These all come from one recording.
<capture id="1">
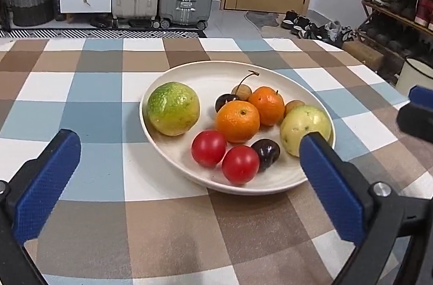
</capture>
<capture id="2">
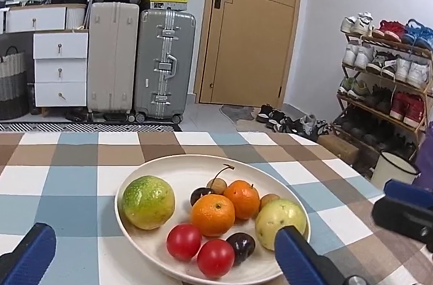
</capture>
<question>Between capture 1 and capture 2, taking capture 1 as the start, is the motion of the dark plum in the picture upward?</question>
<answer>no</answer>
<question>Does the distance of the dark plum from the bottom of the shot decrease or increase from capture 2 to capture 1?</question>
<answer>increase</answer>
